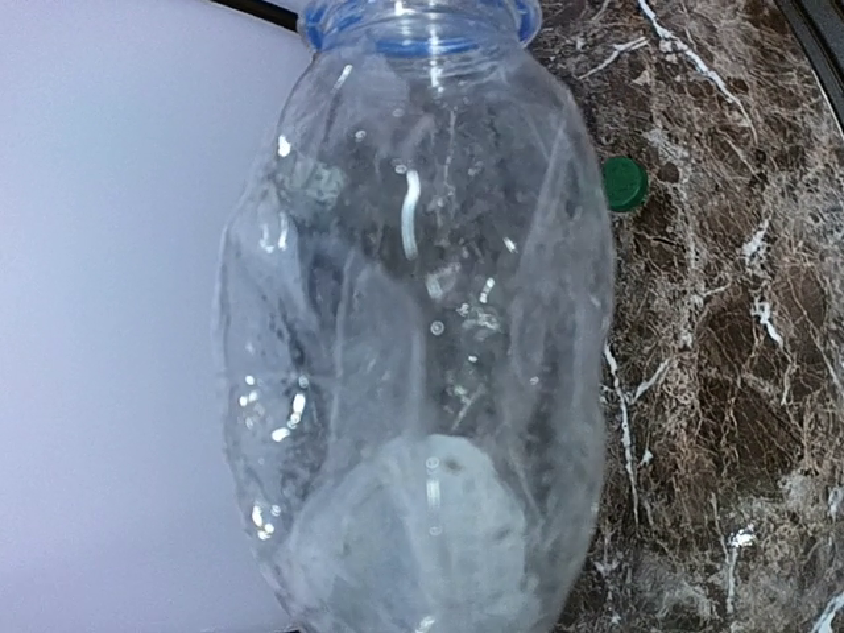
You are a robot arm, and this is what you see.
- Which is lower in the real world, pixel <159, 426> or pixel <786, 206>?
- Pixel <786, 206>
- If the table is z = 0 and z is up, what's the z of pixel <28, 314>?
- 0.408 meters
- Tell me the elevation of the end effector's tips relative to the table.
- 0.227 meters
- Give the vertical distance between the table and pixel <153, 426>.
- 0.210 meters
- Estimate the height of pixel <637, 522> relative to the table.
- 0.000 meters
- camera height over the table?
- 0.292 meters
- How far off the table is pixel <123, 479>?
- 0.256 meters
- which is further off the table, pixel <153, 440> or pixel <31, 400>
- Pixel <31, 400>
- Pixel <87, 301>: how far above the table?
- 0.320 meters
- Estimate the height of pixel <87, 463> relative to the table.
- 0.309 meters
